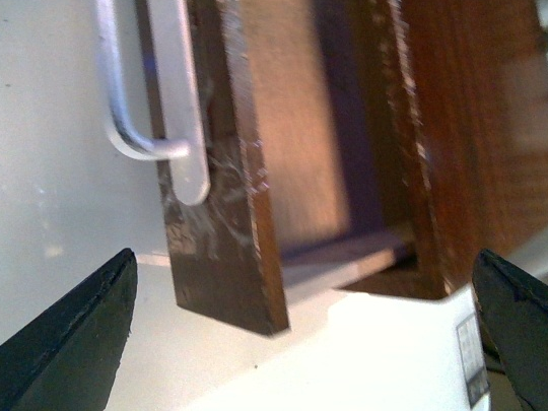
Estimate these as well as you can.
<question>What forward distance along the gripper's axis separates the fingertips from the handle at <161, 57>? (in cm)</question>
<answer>approx. 10.1 cm</answer>
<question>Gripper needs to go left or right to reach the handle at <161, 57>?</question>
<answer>left</answer>
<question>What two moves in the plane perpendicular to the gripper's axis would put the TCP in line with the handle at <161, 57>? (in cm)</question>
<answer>5.4 cm left, 2.5 cm up</answer>
